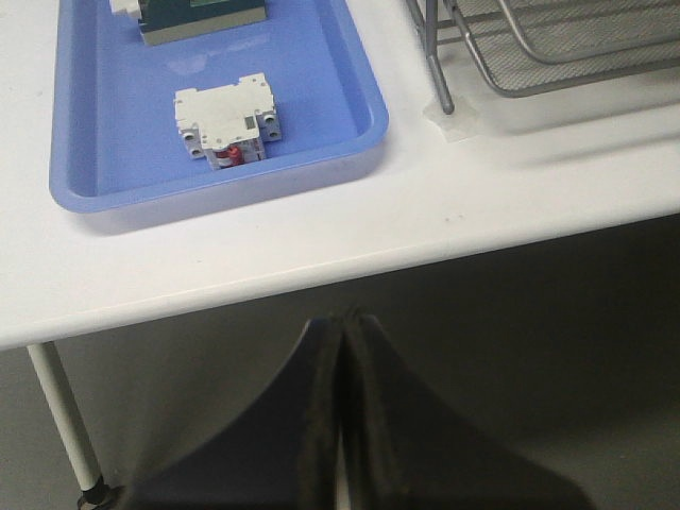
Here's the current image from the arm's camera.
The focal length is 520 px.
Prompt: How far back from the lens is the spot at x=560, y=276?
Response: 1.075 m

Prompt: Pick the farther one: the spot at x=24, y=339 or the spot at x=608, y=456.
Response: The spot at x=608, y=456

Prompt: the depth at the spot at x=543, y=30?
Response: 0.464 m

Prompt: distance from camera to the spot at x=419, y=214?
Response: 0.389 m

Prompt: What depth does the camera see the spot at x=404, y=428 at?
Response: 0.076 m

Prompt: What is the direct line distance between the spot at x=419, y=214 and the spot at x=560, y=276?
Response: 0.797 m

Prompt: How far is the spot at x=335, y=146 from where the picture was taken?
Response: 0.392 m

